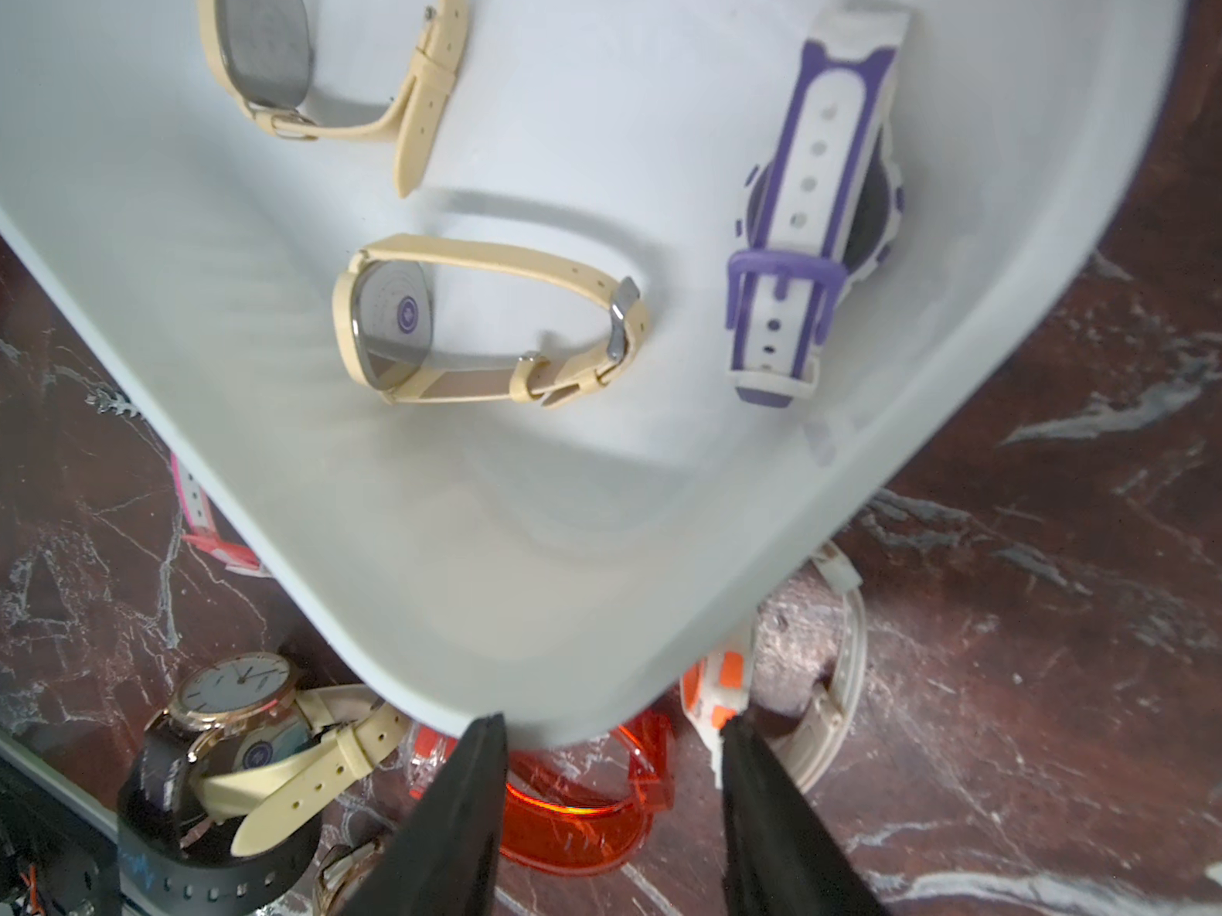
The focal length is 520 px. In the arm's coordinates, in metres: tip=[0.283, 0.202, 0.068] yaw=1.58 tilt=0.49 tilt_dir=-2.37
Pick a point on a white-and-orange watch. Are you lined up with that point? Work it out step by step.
White-and-orange watch: at (722, 686)
Spot straight below the gripper: (610, 742)
Error right in the picture ≈ 0.016 m
Error up in the picture ≈ -0.001 m
Picture right, in the arm's axes = (cos(yaw), sin(yaw)) = (cos(1.58), sin(1.58)) = (-0.009, 1.000)
Picture up, in the arm's axes = (-sin(yaw), cos(yaw)) = (-1.000, -0.009)
Move = error right × picture right + error up × picture up = 0.016 × (-0.009, 1.000) + (-0.001) × (-1.000, -0.009) = (0.001, 0.016) m
New position = tip + move = (0.283, 0.202) + (0.001, 0.016) = (0.284, 0.218) m
Length of the move = √(0.001² + 0.016²) = 0.016 m
Lined up (within 0.02 m)? 0.016 < 0.02, so yes
